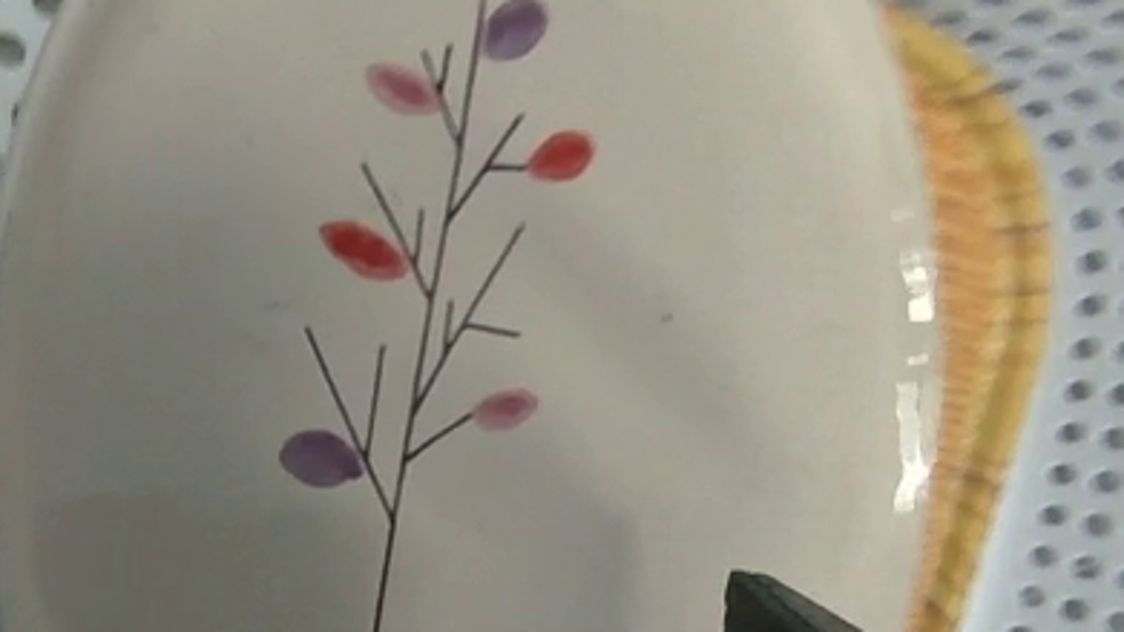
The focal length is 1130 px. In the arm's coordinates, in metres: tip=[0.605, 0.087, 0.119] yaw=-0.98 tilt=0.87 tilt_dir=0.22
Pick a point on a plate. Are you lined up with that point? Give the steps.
Plate: at (458, 285)
Where the gripper would land if lowered straight down: (405, 591)
Offset right in the image: about -0.002 m
Offset up in the image: about 0.039 m
Image right, in the arm's axes = (cos(yaw), sin(yaw)) = (cos(-0.98), sin(-0.98)) = (0.557, -0.830)
Image up, in the arm's axes = (-sin(yaw), cos(yaw)) = (0.830, 0.557)
Move = offset right * image right + offset up * image up = -0.002 * (0.557, -0.830) + 0.039 * (0.830, 0.557) = (0.031, 0.023) m
Target = tip + move = (0.605, 0.087) + (0.031, 0.023) = (0.636, 0.110) m
Distance to move = sqrt(0.031^2 + 0.023^2) = 0.039 m
Lined up (within 0.02 m)? 0.039 >= 0.02, so no
